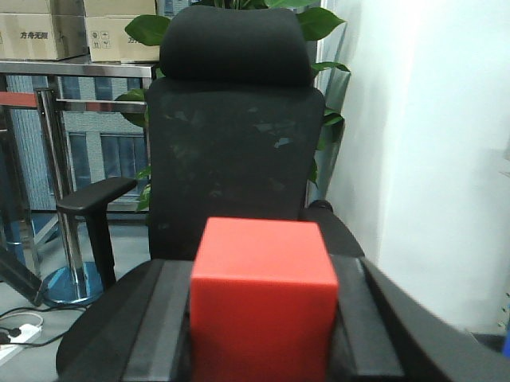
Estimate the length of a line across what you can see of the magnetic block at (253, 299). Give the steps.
True size ≈ 3.5 cm
Opposite edges: (189, 299), (338, 299)
Apparent size = 338 - 189 = 149 px
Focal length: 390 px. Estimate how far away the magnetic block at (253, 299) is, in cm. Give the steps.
Depth = focal length · true size / apparent size = 390 · 3.5 / 149 = 9.2 cm
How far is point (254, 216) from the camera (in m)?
1.079
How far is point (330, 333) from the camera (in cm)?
9.9
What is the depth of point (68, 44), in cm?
153.0
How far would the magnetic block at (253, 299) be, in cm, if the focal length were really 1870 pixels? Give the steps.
Depth = focal length · true size / apparent size = 1870 · 3.5 / 149 = 43.9 cm
